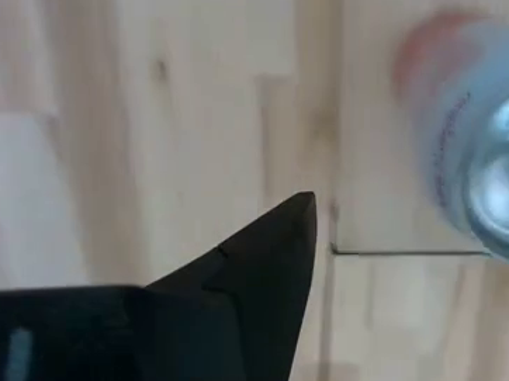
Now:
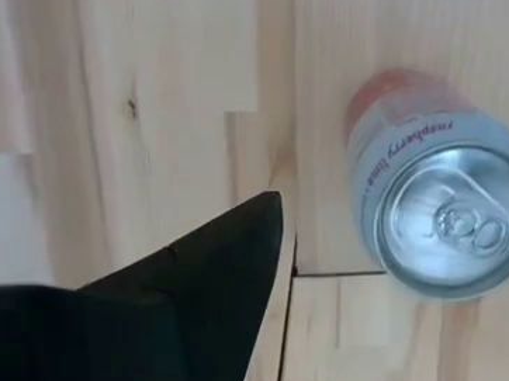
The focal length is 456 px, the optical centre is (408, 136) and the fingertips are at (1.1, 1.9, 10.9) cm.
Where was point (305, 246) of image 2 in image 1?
[345, 221]
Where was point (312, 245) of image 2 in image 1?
[352, 220]
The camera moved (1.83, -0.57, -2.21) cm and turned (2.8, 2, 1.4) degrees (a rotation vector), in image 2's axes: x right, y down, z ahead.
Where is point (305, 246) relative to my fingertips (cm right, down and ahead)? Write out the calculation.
Match in image 1: (345, 221)
Lens distortion: small
With the camera's turn undone = (345, 221) rotated by (-2.8, -2, -1.4) degrees = (330, 247)
Shift in x = 330 - 305 = 25 px
Pixels from centre = 330 - 408 = -78 px
Depth = (focal length * move right - pixels from centre * move ahead) / shift = (456 * 1.83 - (-78) * (-2.21)) / 25 = (834.48 - 172.38) / 25 = 662.1 / 25 = 26.5 cm
Right of the camera = (x - centre x) * depth / focal length = (305 - 408) * 26.5 / 456 = -6.0 cm
Down from the camera = (y - centre y) * depth / focal length = (246 - 136) * 26.5 / 456 = 6.4 cm
From the fingertips = (right, down, depth) - fingertips = (-6.0, 6.4, 26.5) - (1.1, 1.9, 10.9) = (-7.1, 4.5, 15.6) cm
Between the fingers? no
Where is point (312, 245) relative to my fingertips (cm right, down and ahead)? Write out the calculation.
Match in image 1: (352, 220)
Lens distortion: small
With the camera's turn undone = (352, 220) rotated by (-2.8, -2, -1.4) degrees = (337, 245)
Shift in x = 337 - 312 = 25 px
Pixels from centre = 337 - 408 = -71 px
Depth = (focal length * move right - pixels from centre * move ahead) / shift = (456 * 1.83 - (-71) * (-2.21)) / 25 = (834.48 - 156.91) / 25 = 677.57 / 25 = 27.1 cm
Right of the camera = (x - centre x) * depth / focal length = (312 - 408) * 27.1 / 456 = -5.7 cm
Down from the camera = (y - centre y) * depth / focal length = (245 - 136) * 27.1 / 456 = 6.5 cm
From the fingertips = (right, down, depth) - fingertips = (-5.7, 6.5, 27.1) - (1.1, 1.9, 10.9) = (-6.8, 4.6, 16.2) cm
Between the fingers? no
